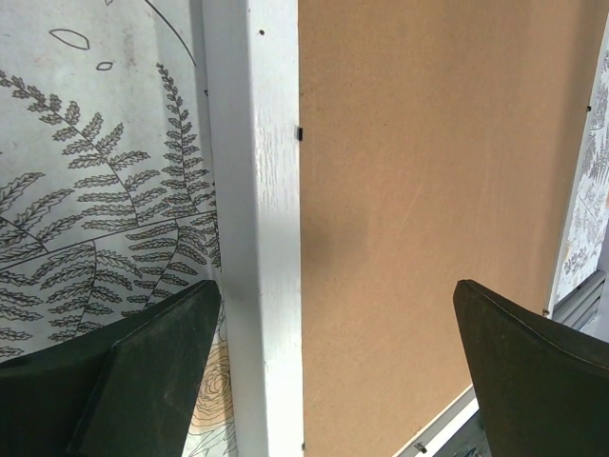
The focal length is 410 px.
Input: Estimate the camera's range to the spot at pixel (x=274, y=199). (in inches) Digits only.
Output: 5.3
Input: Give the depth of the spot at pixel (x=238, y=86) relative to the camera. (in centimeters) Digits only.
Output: 12.5
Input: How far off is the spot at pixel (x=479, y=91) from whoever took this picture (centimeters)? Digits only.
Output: 21.6
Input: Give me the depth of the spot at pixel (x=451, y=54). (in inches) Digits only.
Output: 7.6
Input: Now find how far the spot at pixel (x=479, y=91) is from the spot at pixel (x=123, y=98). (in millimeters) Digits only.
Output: 179
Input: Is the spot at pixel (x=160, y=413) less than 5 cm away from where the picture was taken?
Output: No
